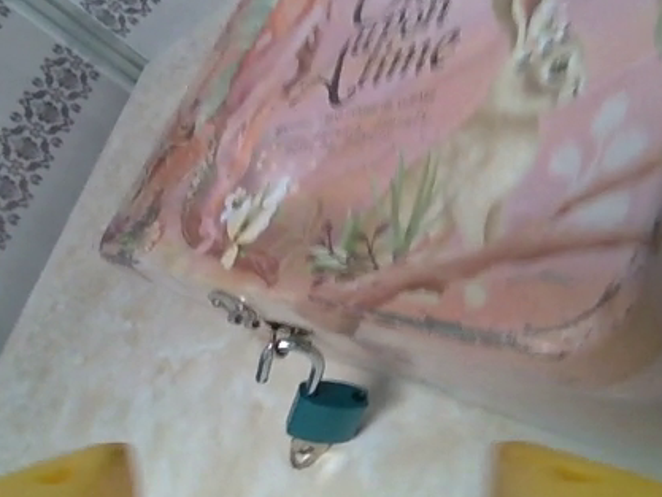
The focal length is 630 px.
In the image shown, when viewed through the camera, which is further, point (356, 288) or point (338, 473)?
point (338, 473)

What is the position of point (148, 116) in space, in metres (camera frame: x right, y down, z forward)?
(-0.202, -0.146, 0.682)

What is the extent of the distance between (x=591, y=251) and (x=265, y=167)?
0.399 ft

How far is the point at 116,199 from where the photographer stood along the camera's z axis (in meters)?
0.612

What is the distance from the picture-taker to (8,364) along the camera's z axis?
60.0 centimetres

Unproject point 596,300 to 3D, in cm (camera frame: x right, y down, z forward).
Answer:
(4.0, 0.8, 9.4)

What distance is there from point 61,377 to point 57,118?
0.448 meters

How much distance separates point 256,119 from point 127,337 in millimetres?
254

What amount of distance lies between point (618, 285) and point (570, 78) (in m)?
0.047

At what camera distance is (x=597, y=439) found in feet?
0.512

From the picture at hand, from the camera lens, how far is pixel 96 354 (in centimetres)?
45.0

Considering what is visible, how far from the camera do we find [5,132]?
755 millimetres

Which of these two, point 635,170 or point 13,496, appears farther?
point 635,170

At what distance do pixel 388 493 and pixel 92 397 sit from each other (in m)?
0.275

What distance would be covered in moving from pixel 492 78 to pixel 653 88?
0.038 metres

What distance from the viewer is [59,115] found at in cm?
80.7

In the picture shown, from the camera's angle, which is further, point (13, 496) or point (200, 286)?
point (200, 286)

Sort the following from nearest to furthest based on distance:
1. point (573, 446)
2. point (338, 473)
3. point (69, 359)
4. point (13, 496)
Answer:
point (13, 496) → point (573, 446) → point (338, 473) → point (69, 359)

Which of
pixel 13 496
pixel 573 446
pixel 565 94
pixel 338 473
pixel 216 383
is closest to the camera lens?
pixel 13 496

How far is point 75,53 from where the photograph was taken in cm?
83.7

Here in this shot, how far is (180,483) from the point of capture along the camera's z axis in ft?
0.975

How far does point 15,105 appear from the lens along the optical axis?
30.31 inches

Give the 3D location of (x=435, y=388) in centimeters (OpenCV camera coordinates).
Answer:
(3.6, 4.8, 21.5)
